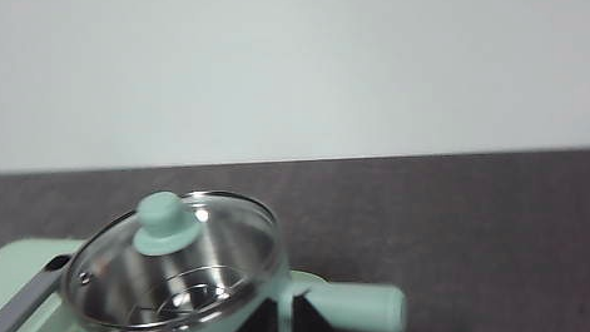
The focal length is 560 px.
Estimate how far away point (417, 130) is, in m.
0.759
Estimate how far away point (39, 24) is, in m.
0.817
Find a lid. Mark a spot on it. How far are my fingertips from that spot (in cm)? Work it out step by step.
Where the fingertips would meet: at (286, 316), depth ≈ 12.3 cm
Lid: at (175, 264), depth ≈ 45.9 cm
Forward = object depth − fingertip depth = 45.9 − 12.3 = 33.6 cm
Right of the fingertips ≈ -8.7 cm
Down from the fingertips ≈ 3.9 cm
Distance = √(forward² + right² + down²) = √(33.6² + (-8.7)² + 3.9²) = 34.9 cm
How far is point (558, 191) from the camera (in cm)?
63.3
